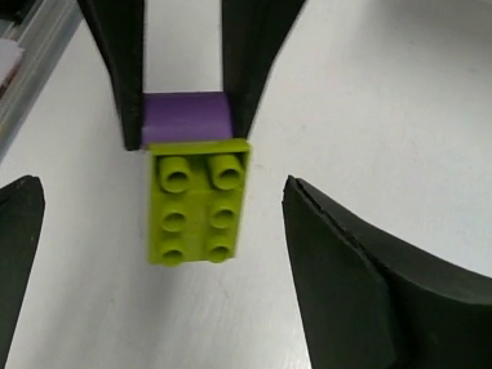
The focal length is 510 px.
1. Relative to the purple lego at <176, 116>, is the yellow-green lego at <199, 177> up or down in the image? Format: JSON
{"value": "down"}
2. Check this for me: is the yellow-green lego at <199, 177> wider than 6.7 centimeters? Format: JSON
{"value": false}
